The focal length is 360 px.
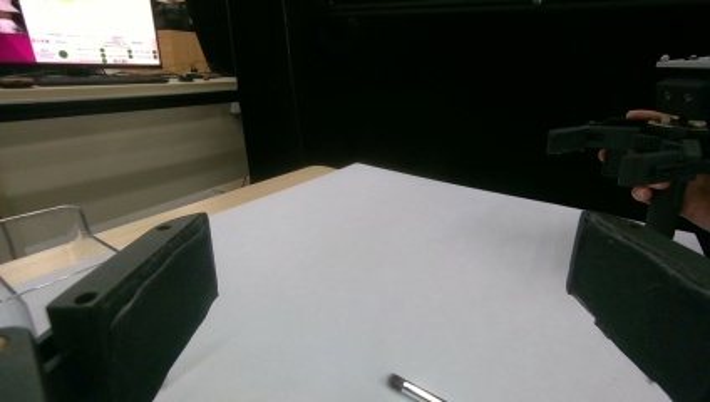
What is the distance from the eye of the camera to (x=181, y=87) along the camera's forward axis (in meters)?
1.505

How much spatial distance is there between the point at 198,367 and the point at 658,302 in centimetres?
24.8

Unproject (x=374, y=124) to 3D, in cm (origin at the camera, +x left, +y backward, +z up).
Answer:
(-7.6, -147.7, 31.0)

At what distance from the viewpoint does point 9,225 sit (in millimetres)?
197

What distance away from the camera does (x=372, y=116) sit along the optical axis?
1.470 meters

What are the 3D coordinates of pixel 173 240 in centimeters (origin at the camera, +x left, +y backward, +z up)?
(3.7, -7.4, -0.8)

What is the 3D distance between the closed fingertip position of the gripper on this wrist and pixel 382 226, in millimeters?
327

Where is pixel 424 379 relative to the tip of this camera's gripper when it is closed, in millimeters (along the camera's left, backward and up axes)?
(-35, -120, -108)

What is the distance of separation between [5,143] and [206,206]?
1064 millimetres

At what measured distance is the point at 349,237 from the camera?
16.19 inches

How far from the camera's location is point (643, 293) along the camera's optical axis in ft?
0.209

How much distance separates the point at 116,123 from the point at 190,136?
12.50 inches

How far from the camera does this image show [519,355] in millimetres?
256

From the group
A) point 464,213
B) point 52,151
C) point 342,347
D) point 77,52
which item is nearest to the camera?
point 342,347

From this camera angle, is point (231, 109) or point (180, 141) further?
point (231, 109)

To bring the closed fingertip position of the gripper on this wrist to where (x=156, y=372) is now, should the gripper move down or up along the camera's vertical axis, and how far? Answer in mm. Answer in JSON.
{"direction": "down", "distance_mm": 23}

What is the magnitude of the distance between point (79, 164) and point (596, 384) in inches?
62.47

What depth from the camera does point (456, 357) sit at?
0.252m

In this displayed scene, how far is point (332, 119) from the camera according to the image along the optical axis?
1583 millimetres

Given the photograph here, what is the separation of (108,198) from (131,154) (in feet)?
0.628

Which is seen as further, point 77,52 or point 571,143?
point 77,52

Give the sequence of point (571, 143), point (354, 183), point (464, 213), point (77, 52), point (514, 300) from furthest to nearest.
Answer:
point (77, 52) > point (354, 183) > point (464, 213) > point (571, 143) > point (514, 300)

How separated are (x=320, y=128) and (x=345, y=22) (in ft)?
1.464

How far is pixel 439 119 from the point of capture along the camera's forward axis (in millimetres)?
1304

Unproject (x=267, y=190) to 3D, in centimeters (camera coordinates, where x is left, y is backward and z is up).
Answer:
(14.7, -60.5, 1.8)

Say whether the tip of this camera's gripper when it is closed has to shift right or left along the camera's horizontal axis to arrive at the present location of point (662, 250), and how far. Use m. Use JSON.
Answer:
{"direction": "right", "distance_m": 0.044}

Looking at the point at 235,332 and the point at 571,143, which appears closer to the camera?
the point at 235,332
